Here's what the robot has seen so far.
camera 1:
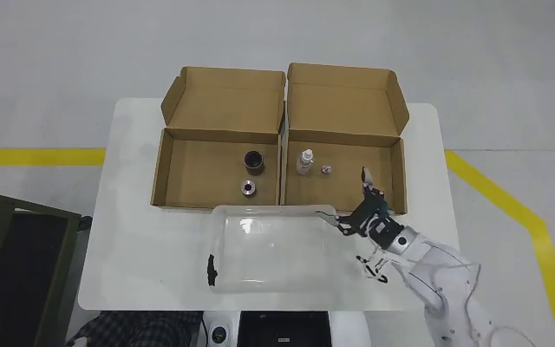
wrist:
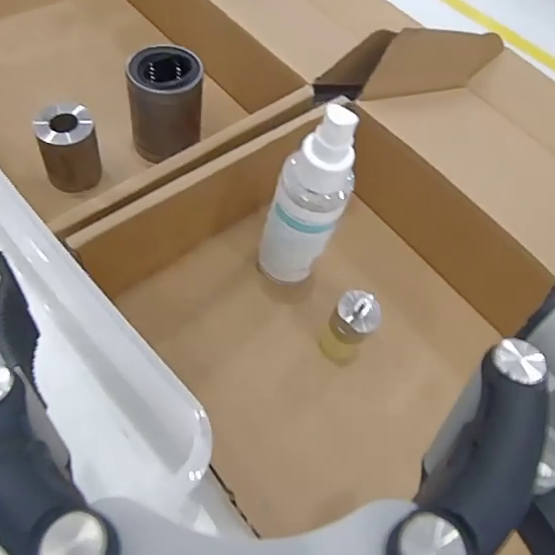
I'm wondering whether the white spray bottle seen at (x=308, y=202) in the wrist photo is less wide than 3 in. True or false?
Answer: true
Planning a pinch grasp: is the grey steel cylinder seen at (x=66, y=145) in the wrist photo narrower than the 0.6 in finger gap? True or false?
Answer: false
